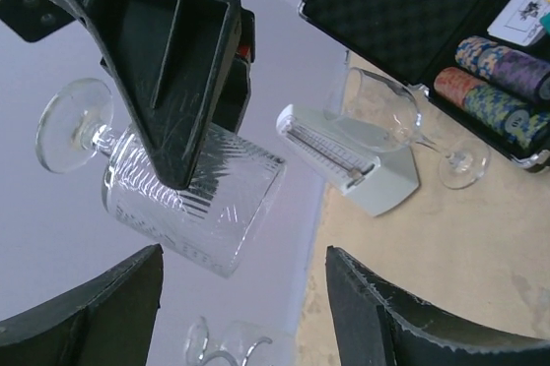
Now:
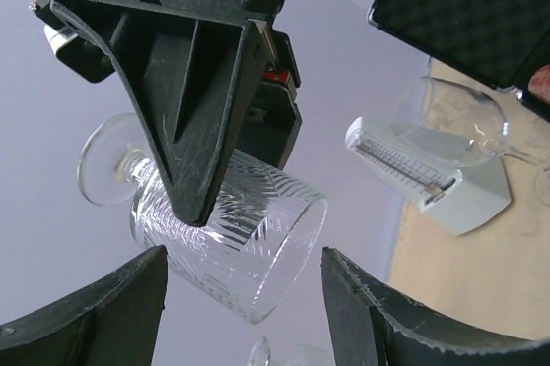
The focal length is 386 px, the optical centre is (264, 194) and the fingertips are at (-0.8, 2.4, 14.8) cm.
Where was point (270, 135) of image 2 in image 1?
[223, 107]
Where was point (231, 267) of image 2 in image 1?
[209, 231]
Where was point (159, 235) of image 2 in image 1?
[136, 202]
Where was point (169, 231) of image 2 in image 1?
[148, 197]
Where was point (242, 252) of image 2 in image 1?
[219, 217]
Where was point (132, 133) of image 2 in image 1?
[90, 99]
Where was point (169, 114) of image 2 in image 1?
[147, 81]
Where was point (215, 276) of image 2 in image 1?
[193, 240]
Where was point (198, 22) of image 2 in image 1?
out of view
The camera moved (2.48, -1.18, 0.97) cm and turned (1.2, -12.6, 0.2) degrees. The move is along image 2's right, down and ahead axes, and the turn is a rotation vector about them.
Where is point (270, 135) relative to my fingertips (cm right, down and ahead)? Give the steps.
Match in image 1: (223, 107)
Lens distortion: small
Without the rotation = (223, 107) rotated by (-1.2, 12.6, -0.2) degrees = (308, 115)
Parallax in x = 308 - 270 = 38 px
Pixels from centre = 308 - 264 = 44 px
Depth = (focal length * move right - pixels from centre * move ahead) / parallax = (386 * 2.48 - 44 * 0.97) / 38 = (957.28 - 42.68) / 38 = 914.6 / 38 = 24.1 cm
Right of the camera = (x - centre x) * depth / focal length = (270 - 264) * 24.1 / 386 = 0.4 cm
Down from the camera = (y - centre y) * depth / focal length = (135 - 194) * 24.1 / 386 = -3.7 cm
Offset = (right, down, depth) - fingertips = (0.4, -3.7, 24.1) - (-0.8, 2.4, 14.8) = (1.2, -6.1, 9.3) cm
Between the fingers? no
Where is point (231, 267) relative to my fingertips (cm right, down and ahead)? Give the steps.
Match in image 1: (209, 231)
Lens distortion: small
Without the rotation = (209, 231) rotated by (-1.2, 12.6, -0.2) degrees = (294, 239)
Parallax in x = 294 - 231 = 63 px
Pixels from centre = 294 - 264 = 30 px
Depth = (focal length * move right - pixels from centre * move ahead) / parallax = (386 * 2.48 - 30 * 0.97) / 63 = (957.28 - 29.1) / 63 = 928.18 / 63 = 14.7 cm
Right of the camera = (x - centre x) * depth / focal length = (231 - 264) * 14.7 / 386 = -1.3 cm
Down from the camera = (y - centre y) * depth / focal length = (267 - 194) * 14.7 / 386 = 2.8 cm
Offset = (right, down, depth) - fingertips = (-1.3, 2.8, 14.7) - (-0.8, 2.4, 14.8) = (-0.5, 0.4, -0.1) cm
Between the fingers? yes
